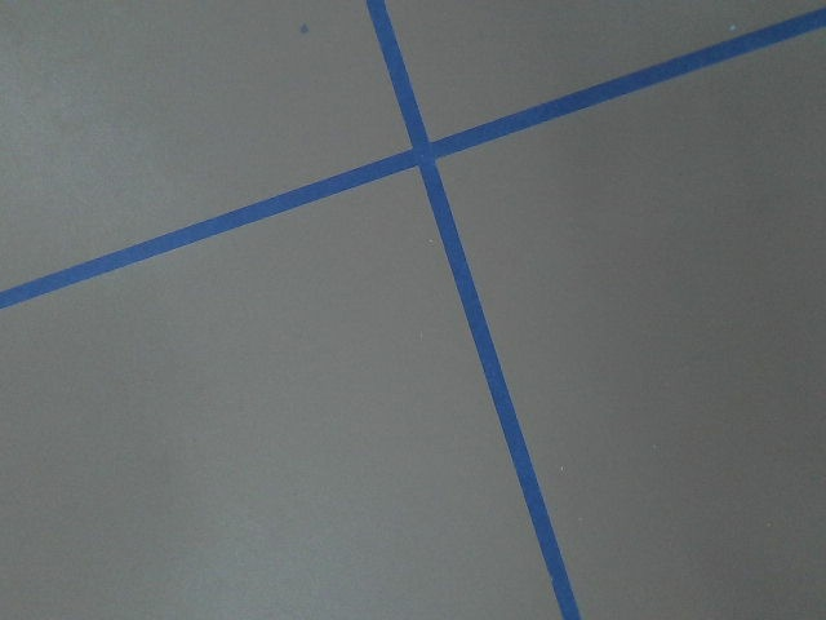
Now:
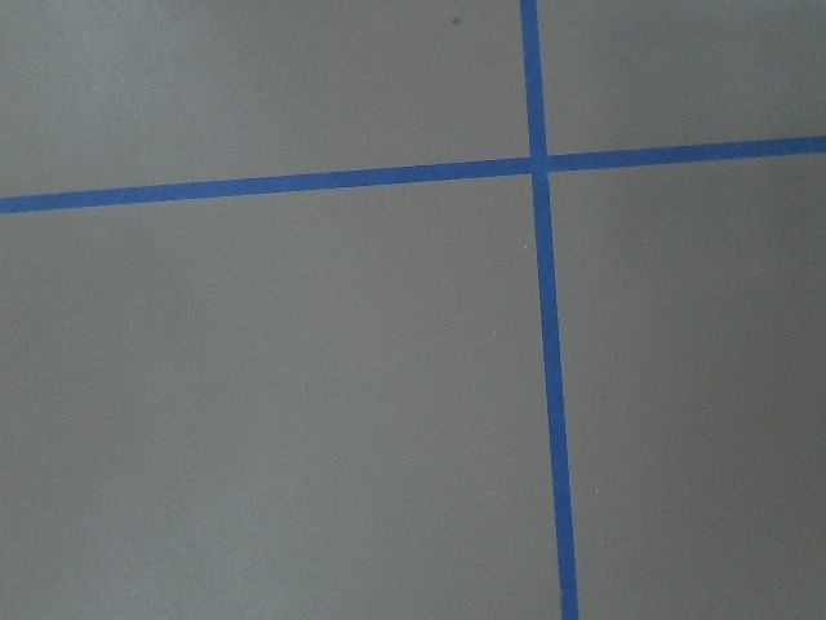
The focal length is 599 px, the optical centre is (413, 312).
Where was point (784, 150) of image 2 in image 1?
[672, 73]
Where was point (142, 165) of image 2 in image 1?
[38, 255]
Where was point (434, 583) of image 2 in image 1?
[423, 595]
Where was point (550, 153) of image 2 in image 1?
[431, 139]
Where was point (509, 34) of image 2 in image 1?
[360, 27]
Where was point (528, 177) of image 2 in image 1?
[416, 170]
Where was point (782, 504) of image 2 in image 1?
[756, 438]
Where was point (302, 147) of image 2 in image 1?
[185, 197]
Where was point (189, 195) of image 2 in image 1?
[89, 273]
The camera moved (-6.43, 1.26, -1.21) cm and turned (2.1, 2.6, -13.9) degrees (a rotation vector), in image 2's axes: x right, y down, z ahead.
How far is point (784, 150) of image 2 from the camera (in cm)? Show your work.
In image 1: (672, 73)
Lens distortion: small
Without the rotation = (672, 73) rotated by (-2.1, -2.6, 13.9) degrees = (683, 166)
Disparity in x = 683 - 784 = -101 px
Pixels from centre = 683 - 413 = 270 px
Depth = (focal length * move right - pixels from centre * move ahead) / disparity = (599 * (-6.43) - 270 * (-1.21)) / (-101) = (-3851.57 - (-326.7)) / (-101) = -3524.87 / (-101) = 34.9 cm
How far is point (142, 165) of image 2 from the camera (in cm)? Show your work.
In image 1: (38, 255)
Lens distortion: small
Without the rotation = (38, 255) rotated by (-2.1, -2.6, 13.9) degrees = (24, 182)
Disparity in x = 24 - 142 = -118 px
Pixels from centre = 24 - 413 = -389 px
Depth = (focal length * move right - pixels from centre * move ahead) / disparity = (599 * (-6.43) - (-389) * (-1.21)) / (-118) = (-3851.57 - 470.69) / (-118) = -4322.26 / (-118) = 36.6 cm
